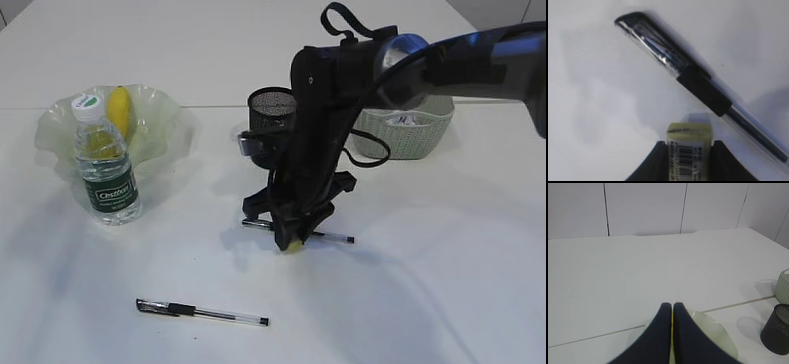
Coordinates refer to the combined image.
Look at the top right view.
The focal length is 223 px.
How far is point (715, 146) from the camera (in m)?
0.107
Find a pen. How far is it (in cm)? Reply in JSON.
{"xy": [725, 110], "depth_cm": 11.5}
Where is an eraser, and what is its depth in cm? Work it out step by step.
Position in the image: (688, 160)
Endpoints: (668, 153), (709, 156)
Span in pixels = sqrt((709 - 668)^2 + (156 - 153)^2) = 41 px
Real span ≈ 1.9 cm
Distance = focal length * real span / span in pixels = 223 * 1.9 / 41 = 10.3 cm
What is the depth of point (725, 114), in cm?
12.1
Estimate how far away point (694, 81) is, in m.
0.112
